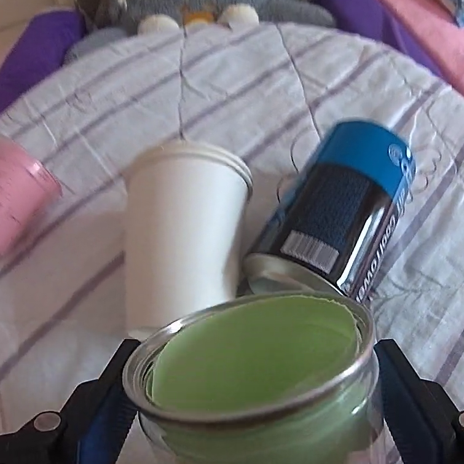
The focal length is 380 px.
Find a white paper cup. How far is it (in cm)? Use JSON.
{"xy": [188, 189], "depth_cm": 18.1}
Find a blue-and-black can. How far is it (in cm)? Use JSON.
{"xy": [327, 233], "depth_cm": 17.0}
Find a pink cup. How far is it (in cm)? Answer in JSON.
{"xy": [10, 186], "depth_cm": 20.0}
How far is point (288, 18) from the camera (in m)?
0.72
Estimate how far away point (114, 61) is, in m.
0.34
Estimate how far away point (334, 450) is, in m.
0.07
